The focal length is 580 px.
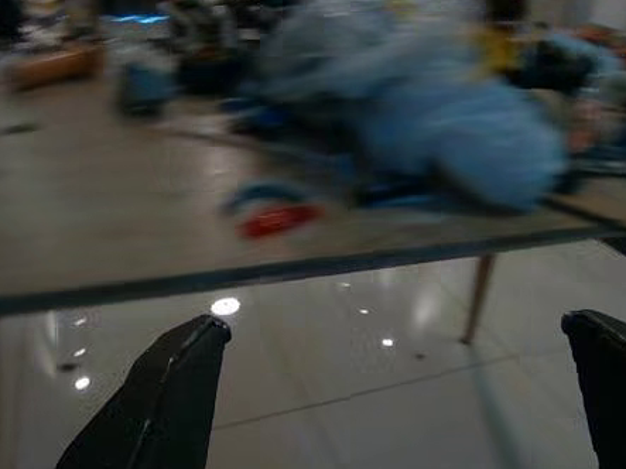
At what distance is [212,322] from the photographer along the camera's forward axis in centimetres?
10.1

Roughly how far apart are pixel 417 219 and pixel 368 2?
0.189 m

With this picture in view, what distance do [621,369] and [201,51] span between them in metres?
0.763

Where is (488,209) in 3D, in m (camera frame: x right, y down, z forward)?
(0.138, -0.020, 0.445)

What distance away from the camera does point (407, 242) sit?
39.3cm

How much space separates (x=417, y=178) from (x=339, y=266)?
0.453ft

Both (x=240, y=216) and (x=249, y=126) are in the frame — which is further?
(x=249, y=126)

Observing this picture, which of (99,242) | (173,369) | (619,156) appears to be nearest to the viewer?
(173,369)

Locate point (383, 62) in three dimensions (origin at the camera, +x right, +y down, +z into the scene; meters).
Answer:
(0.056, -0.135, 0.455)

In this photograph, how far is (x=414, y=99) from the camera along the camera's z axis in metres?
0.455

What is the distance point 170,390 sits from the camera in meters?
0.082

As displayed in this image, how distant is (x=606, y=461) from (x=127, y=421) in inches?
2.86

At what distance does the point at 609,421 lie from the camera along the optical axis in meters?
0.086

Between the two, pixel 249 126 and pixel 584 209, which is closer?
pixel 584 209

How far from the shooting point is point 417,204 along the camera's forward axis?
447mm

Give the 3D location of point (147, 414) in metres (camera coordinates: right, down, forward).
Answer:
(-0.022, 0.024, 0.077)

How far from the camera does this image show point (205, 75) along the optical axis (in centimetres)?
75.8

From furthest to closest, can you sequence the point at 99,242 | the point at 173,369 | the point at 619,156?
the point at 619,156
the point at 99,242
the point at 173,369

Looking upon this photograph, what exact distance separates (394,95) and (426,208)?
96 mm

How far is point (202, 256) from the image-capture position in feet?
1.180

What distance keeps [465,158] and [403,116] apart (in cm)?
6.1

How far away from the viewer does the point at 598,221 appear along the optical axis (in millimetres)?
440
